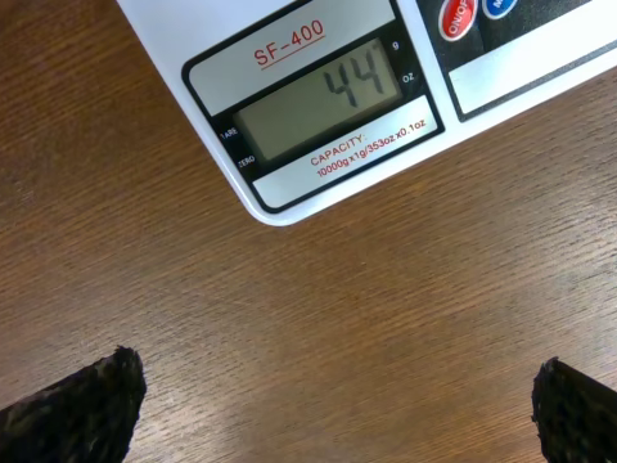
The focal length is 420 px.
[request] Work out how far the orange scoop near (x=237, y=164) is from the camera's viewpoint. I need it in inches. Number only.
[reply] Can't see any orange scoop.
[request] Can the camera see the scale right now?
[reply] Yep.
